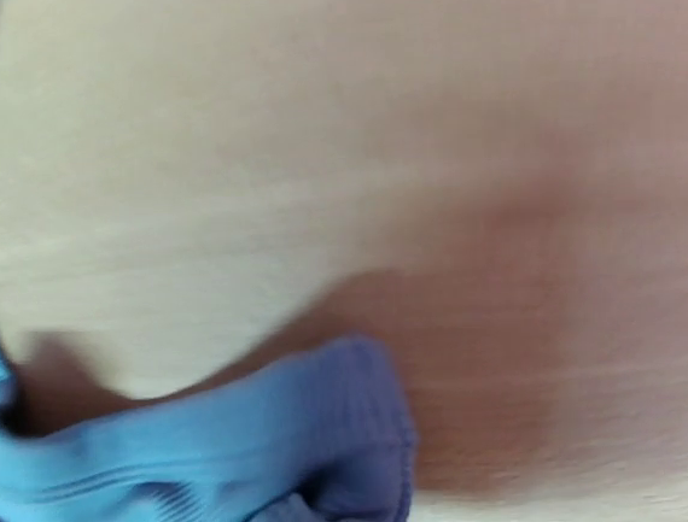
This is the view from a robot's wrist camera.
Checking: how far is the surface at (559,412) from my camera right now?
Around 90 millimeters.
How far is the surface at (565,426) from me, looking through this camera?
Around 90 millimeters.
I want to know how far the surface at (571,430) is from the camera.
Around 89 millimeters.
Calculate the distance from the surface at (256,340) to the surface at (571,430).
Around 67 millimeters.
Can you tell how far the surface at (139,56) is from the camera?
Around 96 millimeters.
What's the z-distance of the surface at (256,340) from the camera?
Around 102 millimeters.
